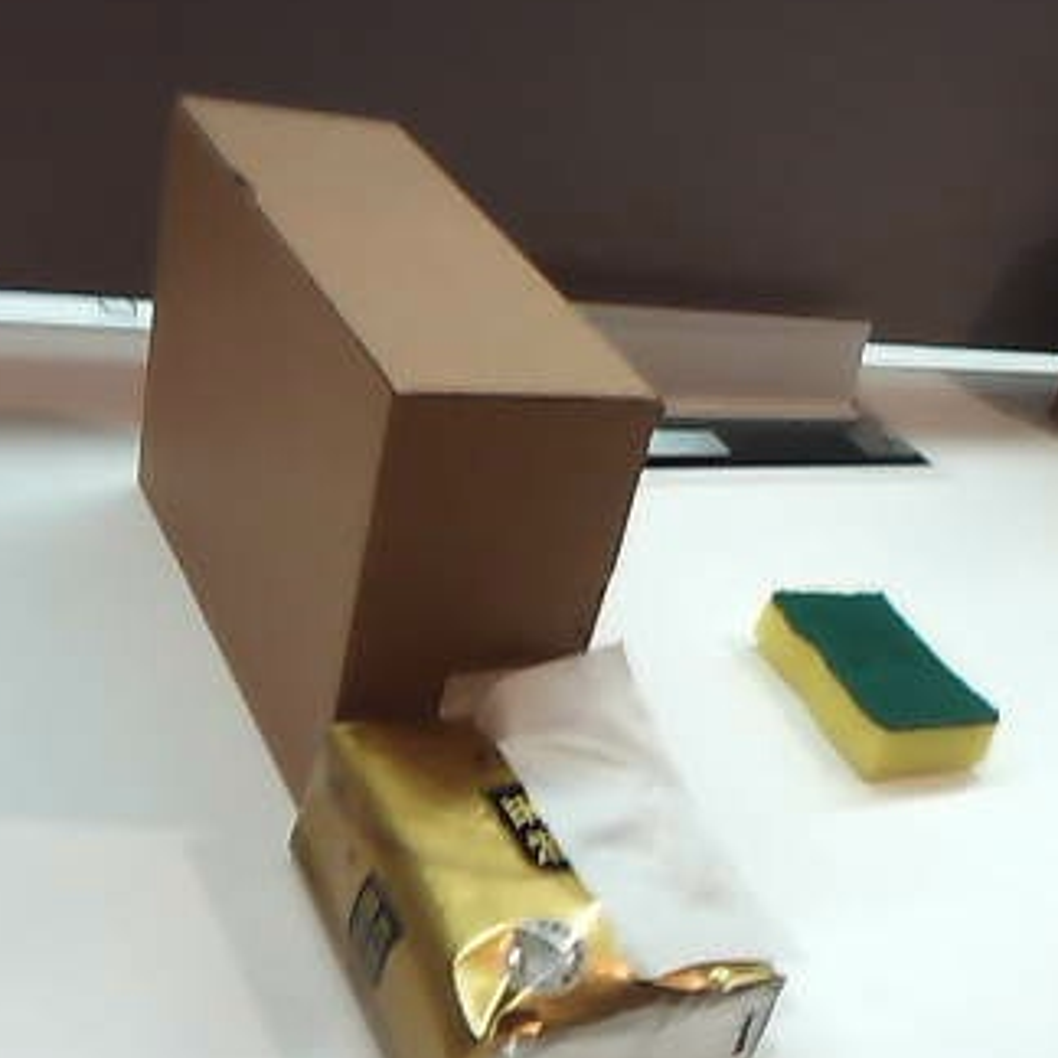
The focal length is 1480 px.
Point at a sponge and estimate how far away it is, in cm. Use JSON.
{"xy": [899, 716], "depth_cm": 63.7}
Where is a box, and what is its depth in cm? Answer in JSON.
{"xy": [393, 439], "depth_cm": 42.5}
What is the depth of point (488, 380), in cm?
43.7
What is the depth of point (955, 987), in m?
0.54
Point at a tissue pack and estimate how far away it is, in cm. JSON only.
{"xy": [530, 1046], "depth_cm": 39.0}
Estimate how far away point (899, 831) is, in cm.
61.5
